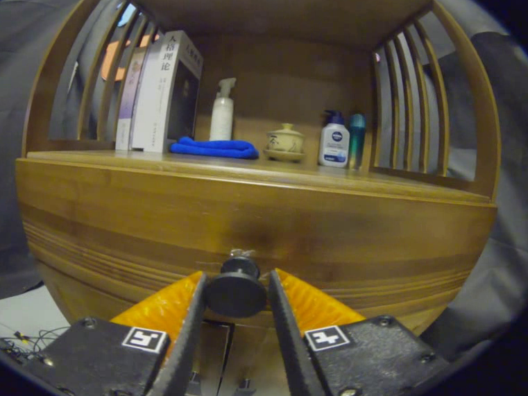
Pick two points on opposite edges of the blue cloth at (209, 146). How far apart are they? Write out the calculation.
Physical size ≈ 13.9 cm
Edge pixels: (173, 144), (257, 150)
Apparent size = √((257 − 173)² + (150 − 144)²) = 84 px
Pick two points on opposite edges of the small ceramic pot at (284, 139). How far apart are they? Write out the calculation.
Physical size ≈ 6.8 cm
Edge pixels: (268, 136), (303, 139)
Apparent size = √((303 − 268)² + (139 − 136)²) = 35 px
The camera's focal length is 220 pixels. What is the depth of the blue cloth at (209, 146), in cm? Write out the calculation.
Distance from the camera = focal length × physical size / apparent size = 220 × 13.9 / 84 = 36.4 cm
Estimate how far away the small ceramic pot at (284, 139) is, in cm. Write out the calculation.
Distance from the camera = focal length × physical size / apparent size = 220 × 6.8 / 35 = 42.7 cm
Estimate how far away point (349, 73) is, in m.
0.429
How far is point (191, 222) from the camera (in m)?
0.145
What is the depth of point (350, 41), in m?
0.370
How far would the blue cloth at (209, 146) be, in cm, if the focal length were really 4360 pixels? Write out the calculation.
Distance from the camera = focal length × physical size / apparent size = 4360 × 13.9 / 84 = 721.5 cm
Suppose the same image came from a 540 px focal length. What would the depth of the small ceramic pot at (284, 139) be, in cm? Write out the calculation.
Distance from the camera = focal length × physical size / apparent size = 540 × 6.8 / 35 = 104.9 cm
